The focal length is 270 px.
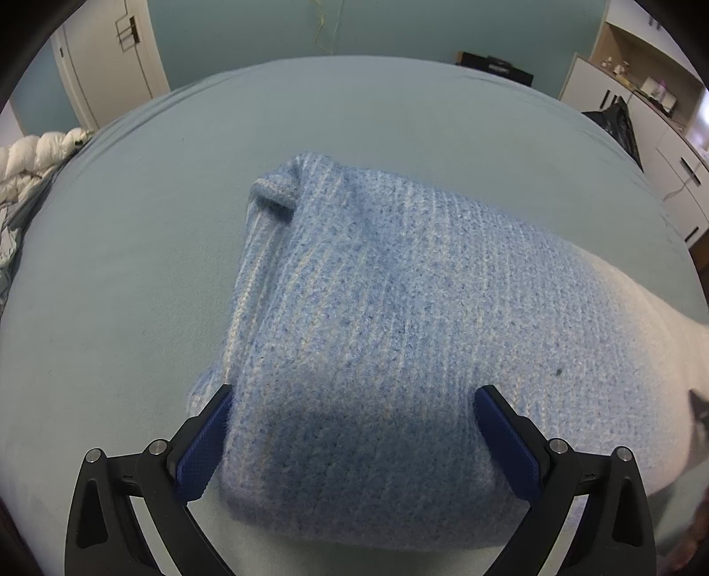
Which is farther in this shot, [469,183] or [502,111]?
[502,111]

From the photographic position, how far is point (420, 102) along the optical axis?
0.856 ft

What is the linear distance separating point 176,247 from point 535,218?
0.285m

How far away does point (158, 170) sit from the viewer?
0.213 m

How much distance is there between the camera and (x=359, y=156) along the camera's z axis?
20.0 cm

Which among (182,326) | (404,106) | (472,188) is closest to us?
(182,326)

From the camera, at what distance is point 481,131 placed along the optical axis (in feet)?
0.776

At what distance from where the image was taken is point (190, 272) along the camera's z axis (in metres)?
0.163

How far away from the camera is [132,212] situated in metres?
0.195

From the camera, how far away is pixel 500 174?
7.90 inches

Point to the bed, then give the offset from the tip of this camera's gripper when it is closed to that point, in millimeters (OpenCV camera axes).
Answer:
(134, 221), offset (-218, -112, 58)

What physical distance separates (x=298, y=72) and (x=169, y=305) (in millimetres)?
438

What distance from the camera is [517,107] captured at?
0.992 feet

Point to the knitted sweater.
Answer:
[377,310]

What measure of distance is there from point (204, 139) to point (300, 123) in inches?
4.57

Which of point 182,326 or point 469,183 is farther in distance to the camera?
point 469,183

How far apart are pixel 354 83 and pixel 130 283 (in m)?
0.362

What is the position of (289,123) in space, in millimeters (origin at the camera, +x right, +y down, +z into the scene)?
(-70, -182, 230)

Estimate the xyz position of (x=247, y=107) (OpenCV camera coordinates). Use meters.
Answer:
(-0.143, -0.248, 0.263)
